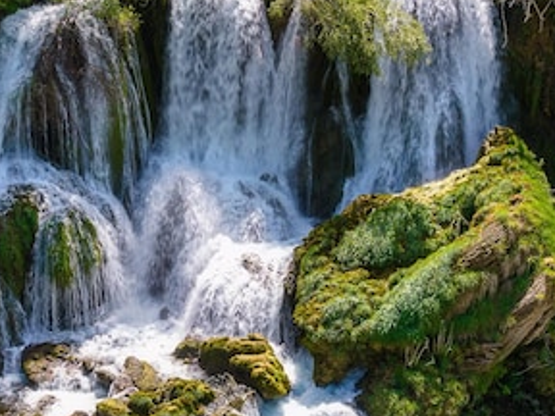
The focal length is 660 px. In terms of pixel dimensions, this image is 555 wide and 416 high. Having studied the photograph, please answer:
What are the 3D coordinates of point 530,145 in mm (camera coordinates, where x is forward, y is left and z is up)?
(15440, -5534, 1355)

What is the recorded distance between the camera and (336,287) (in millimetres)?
10964

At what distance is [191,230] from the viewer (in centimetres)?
1337

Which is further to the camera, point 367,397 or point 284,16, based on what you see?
point 284,16

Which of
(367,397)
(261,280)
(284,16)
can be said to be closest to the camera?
(367,397)

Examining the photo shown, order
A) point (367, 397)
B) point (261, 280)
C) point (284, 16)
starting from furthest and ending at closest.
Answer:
1. point (284, 16)
2. point (261, 280)
3. point (367, 397)

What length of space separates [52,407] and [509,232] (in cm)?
740

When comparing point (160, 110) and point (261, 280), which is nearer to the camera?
point (261, 280)

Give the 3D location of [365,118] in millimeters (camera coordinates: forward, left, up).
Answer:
(15060, -1884, 1966)

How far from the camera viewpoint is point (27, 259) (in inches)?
455

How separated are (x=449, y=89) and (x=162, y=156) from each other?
6.41 m

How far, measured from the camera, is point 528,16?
14.6 meters

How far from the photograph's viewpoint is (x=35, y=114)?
43.7 feet

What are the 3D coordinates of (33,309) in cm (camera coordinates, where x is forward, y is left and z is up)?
(1147, 444, -184)

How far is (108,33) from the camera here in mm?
14303

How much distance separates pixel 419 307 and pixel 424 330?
0.35 m

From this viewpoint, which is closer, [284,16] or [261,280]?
[261,280]

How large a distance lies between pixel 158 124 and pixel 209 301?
5.18m

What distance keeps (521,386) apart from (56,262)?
809 cm

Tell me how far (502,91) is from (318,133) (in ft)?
13.3

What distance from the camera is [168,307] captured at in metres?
12.5

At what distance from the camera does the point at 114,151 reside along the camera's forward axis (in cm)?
1404

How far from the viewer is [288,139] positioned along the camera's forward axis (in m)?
15.2
